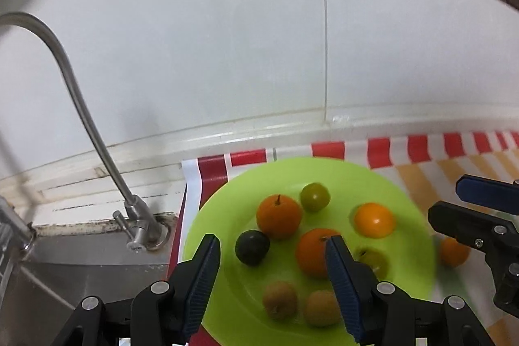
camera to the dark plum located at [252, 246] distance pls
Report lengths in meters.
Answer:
About 0.192 m
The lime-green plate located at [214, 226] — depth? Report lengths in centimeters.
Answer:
About 22.4 cm
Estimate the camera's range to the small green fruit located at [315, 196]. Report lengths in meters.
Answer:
About 0.230 m
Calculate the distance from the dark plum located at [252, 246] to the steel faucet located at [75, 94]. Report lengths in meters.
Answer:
About 0.183 m
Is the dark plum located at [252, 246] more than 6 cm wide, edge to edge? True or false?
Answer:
False
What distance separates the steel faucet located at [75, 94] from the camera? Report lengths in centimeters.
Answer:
About 13.3 cm
